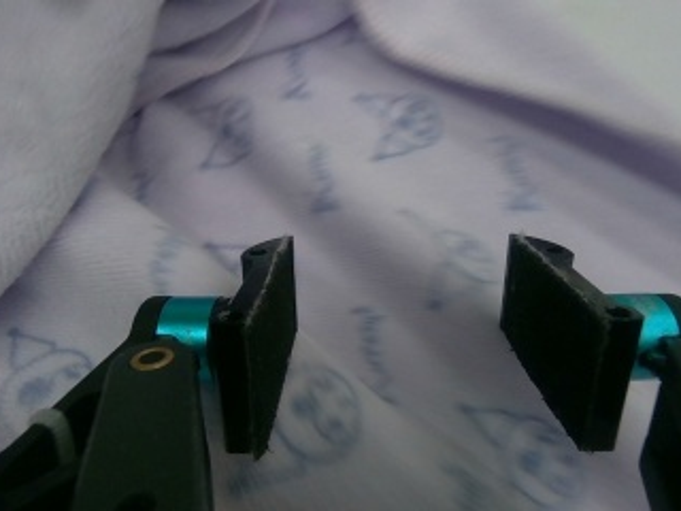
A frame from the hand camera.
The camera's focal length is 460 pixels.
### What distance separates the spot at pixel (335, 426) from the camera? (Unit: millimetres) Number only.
101

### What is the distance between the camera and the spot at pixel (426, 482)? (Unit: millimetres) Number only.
104

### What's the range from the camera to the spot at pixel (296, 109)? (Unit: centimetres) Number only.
15

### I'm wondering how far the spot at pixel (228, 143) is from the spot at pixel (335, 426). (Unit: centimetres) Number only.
9

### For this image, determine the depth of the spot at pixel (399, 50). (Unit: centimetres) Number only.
16

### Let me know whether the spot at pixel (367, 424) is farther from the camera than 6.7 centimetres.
Yes.

